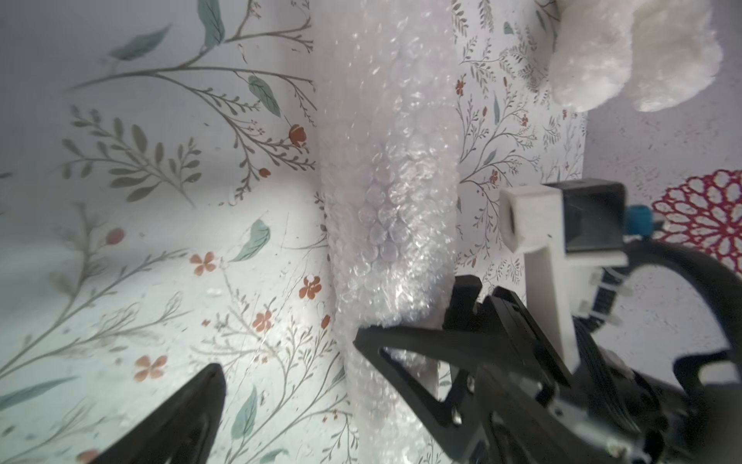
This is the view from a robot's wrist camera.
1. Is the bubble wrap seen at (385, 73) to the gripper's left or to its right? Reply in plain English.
The lateral correction needed for the bubble wrap seen at (385, 73) is to the right.
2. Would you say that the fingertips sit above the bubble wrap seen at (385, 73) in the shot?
No.
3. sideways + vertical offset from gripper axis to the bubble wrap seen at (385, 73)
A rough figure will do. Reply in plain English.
The alignment correction needed for the bubble wrap seen at (385, 73) in the tool frame is 0.02 m to the right and 0.09 m up.
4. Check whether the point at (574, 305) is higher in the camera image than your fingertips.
Yes.
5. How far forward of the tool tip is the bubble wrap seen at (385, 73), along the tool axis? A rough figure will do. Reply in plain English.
The axial distance from the jaws to the bubble wrap seen at (385, 73) is 0.08 m.
